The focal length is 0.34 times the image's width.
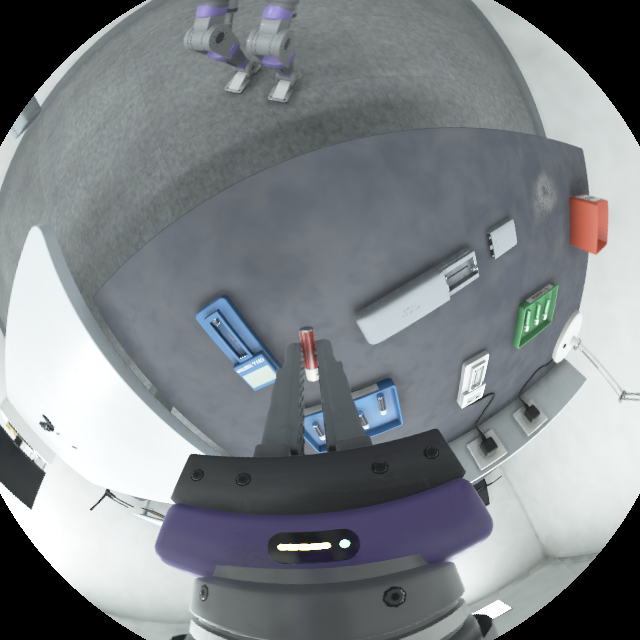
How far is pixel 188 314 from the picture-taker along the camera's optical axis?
0.673ft

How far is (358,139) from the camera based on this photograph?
0.147 metres

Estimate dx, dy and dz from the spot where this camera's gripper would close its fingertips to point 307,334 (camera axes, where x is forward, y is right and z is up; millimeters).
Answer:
(-14, -1, 14)

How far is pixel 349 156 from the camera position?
6.08 inches

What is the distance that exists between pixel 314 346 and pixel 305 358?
12 mm

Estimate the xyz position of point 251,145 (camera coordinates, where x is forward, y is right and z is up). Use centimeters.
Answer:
(64.7, -27.1, 69.1)

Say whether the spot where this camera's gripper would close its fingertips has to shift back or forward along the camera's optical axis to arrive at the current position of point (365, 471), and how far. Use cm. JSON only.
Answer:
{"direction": "back", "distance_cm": 12.0}

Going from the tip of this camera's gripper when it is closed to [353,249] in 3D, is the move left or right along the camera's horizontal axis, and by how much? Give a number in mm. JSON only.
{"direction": "right", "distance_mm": 39}

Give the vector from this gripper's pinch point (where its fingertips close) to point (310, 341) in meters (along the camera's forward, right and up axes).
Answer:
(-0.012, 0.001, 0.009)

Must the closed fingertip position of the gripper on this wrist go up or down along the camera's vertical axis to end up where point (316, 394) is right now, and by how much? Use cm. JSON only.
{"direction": "down", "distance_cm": 7.4}

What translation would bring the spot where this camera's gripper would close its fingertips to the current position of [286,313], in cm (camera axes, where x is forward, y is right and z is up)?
(5.2, -2.6, 3.0)

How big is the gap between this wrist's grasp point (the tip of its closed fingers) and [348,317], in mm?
78

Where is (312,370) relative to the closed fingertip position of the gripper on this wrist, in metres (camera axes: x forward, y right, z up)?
(-0.003, 0.002, -0.014)

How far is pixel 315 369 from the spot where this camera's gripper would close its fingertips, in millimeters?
15

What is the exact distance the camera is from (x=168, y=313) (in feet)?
0.660

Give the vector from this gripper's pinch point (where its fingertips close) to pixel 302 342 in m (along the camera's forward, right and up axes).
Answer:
(-0.010, -0.005, 0.008)

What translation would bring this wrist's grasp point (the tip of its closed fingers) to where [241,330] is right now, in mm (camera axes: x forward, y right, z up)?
(42, -70, 13)

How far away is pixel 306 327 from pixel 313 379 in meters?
0.042

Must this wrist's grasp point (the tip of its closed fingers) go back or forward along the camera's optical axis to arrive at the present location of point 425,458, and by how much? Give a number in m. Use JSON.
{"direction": "back", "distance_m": 0.120}
